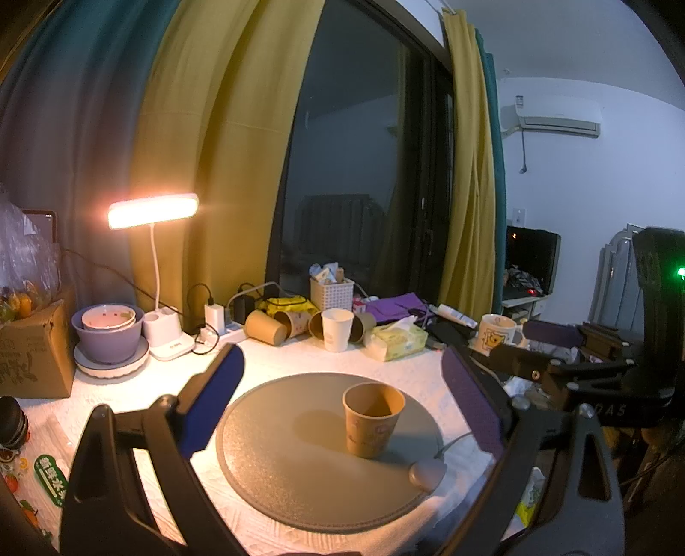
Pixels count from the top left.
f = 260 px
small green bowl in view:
No
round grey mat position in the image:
<278, 462>
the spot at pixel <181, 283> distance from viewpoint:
0.525 meters
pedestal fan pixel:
Not in view
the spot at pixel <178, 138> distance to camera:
0.409 meters
